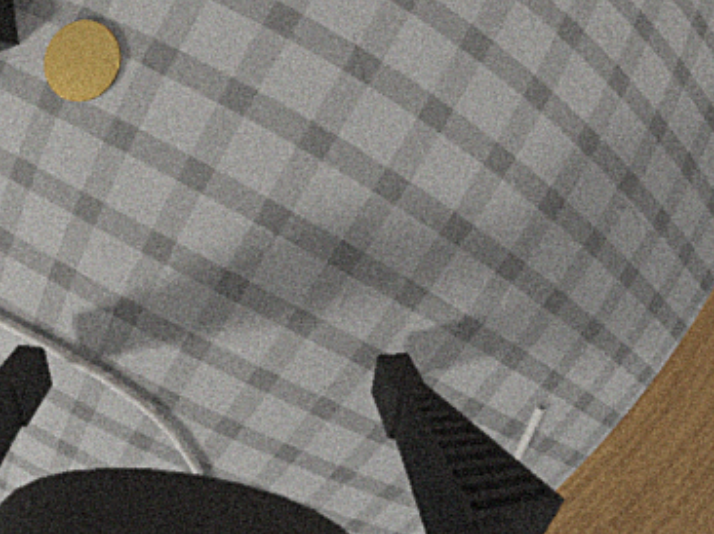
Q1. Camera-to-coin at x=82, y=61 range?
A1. 0.098 m

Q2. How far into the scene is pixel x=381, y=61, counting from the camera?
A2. 0.115 m

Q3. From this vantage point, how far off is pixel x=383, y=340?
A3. 0.144 m

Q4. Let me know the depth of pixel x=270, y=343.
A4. 0.138 m

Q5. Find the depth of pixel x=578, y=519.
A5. 1.579 m

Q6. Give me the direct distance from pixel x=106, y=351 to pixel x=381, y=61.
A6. 0.121 m

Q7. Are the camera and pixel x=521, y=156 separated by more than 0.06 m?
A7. yes

